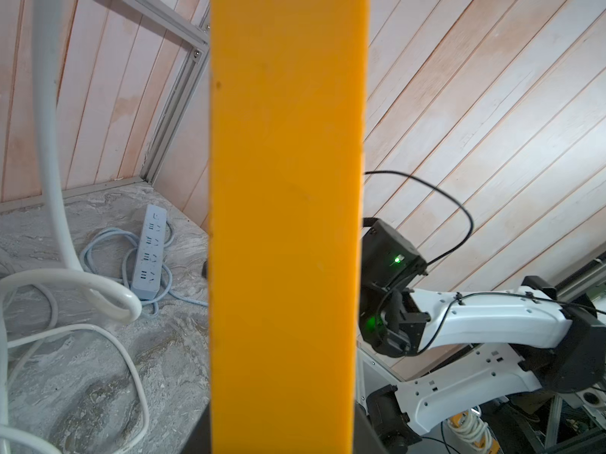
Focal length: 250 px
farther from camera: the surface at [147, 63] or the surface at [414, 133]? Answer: the surface at [414, 133]
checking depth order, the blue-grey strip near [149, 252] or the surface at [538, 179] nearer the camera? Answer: the blue-grey strip near [149, 252]
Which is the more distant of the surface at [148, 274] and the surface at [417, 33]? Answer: the surface at [417, 33]
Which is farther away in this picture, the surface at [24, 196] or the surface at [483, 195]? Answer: the surface at [483, 195]
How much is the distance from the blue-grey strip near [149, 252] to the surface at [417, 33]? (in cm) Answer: 69.6 centimeters
